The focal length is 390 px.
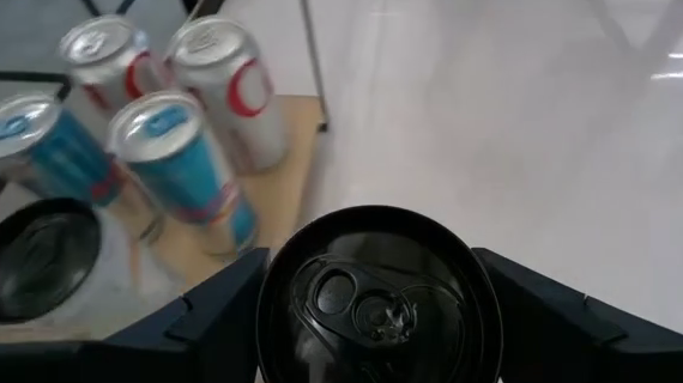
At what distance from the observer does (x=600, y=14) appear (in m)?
0.519

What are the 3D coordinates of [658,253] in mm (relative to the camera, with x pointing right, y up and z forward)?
(270, -53, 331)

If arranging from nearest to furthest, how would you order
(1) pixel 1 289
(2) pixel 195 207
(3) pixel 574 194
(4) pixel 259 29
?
(1) pixel 1 289, (2) pixel 195 207, (3) pixel 574 194, (4) pixel 259 29

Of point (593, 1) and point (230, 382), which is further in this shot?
point (593, 1)

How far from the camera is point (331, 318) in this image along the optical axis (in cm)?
8.5

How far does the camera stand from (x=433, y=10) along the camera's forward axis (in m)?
0.563

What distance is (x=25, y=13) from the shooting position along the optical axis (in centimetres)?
225.1

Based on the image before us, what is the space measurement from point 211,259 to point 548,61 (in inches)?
17.78

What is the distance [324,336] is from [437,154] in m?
0.355

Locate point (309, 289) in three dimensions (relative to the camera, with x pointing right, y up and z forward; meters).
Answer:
(-0.007, -0.023, 0.089)

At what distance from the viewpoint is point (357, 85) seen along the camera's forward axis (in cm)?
49.2

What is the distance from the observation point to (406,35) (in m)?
0.537

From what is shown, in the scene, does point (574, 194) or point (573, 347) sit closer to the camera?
point (573, 347)

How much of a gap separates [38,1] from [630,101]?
3.052 metres

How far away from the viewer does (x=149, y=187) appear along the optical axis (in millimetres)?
223

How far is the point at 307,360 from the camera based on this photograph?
0.084m

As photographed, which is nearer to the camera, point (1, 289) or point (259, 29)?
point (1, 289)

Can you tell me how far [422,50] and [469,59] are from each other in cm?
6.1

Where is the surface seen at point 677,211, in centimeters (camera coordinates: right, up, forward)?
(30.4, -1.8, 35.3)

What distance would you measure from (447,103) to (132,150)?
35.6 centimetres

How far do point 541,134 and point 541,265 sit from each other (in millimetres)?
156

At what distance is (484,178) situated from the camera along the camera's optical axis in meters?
0.393

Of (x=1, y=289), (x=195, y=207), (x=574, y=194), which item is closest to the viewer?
(x=1, y=289)
